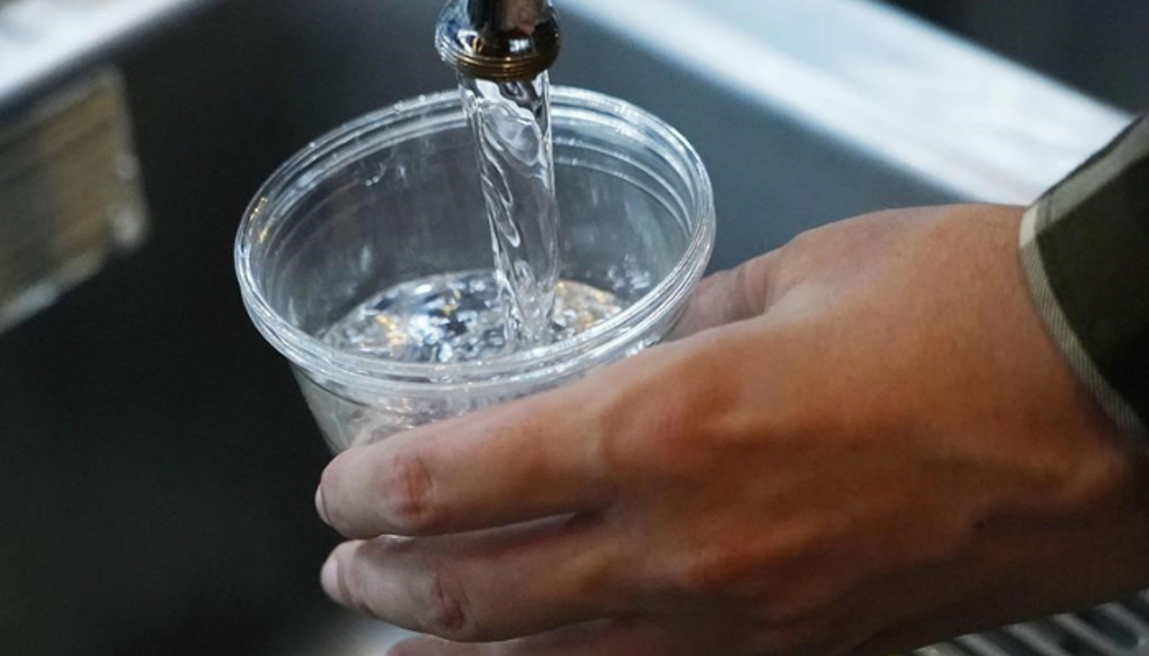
**How big is the cup rim at (478, 368) along its longest side in centimetres? Leave out the unit.**
8.9

**Estimate depth: the clear plastic cup at (442, 228). [centimetres] Leave out the unit.**
51.4

**What is the true length of the clear plastic cup at (442, 228), not its size in pixels in centimetres? Leave out the unit.**
10.1

